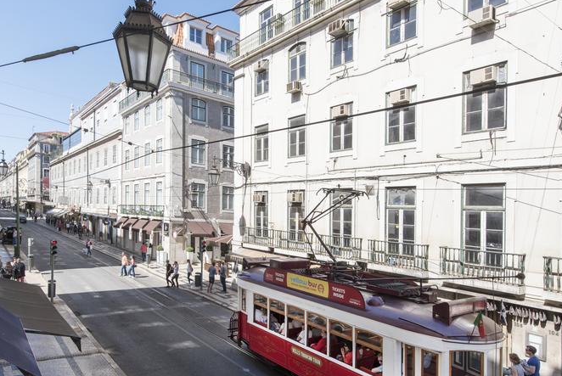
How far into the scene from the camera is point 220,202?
115 feet

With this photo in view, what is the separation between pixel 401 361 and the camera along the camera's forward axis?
28.5 feet

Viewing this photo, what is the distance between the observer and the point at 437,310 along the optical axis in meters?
8.53

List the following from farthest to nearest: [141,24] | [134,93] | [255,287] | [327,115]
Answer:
[134,93]
[327,115]
[255,287]
[141,24]

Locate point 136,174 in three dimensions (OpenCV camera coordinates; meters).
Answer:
(-13.18, -1.17, 37.87)

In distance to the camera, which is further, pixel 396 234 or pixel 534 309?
pixel 396 234

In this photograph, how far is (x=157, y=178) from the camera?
34.1m

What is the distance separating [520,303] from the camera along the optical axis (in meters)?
12.3

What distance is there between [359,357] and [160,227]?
87.2ft

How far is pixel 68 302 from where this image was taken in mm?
20319

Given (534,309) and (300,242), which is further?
(300,242)

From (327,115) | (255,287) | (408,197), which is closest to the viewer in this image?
(255,287)

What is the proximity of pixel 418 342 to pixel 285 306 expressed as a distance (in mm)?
4481

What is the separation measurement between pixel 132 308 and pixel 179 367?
26.1 ft

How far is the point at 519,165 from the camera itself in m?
12.8

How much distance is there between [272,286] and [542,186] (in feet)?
26.7

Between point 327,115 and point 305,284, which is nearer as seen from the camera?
point 305,284

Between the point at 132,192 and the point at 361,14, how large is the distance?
90.7 ft

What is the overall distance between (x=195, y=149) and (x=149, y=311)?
1737cm

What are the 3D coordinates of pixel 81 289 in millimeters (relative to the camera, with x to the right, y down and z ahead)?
(-11631, 5881, 23584)

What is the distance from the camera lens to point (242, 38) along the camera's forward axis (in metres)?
25.0

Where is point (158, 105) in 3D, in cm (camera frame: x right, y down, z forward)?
(-1009, -665, 3466)

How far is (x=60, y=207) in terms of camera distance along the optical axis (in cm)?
6661
